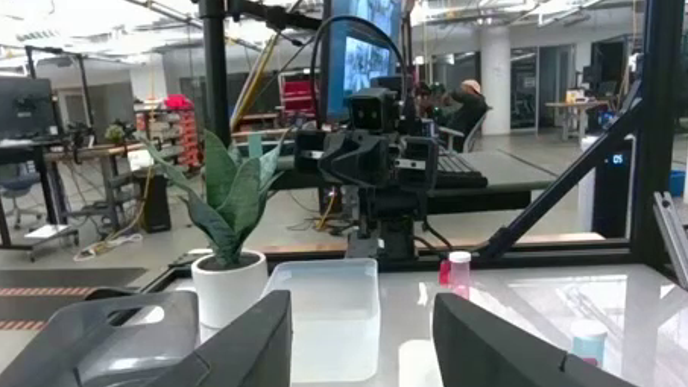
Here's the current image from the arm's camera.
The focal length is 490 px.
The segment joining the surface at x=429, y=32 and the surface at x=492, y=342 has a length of 4.08 metres.
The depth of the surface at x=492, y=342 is 0.08 metres.
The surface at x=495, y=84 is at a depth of 3.99 metres.
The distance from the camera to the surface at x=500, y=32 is 3.93 metres.
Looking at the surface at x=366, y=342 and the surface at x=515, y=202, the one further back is the surface at x=515, y=202.
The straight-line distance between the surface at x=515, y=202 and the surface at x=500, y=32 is 3.53 metres.
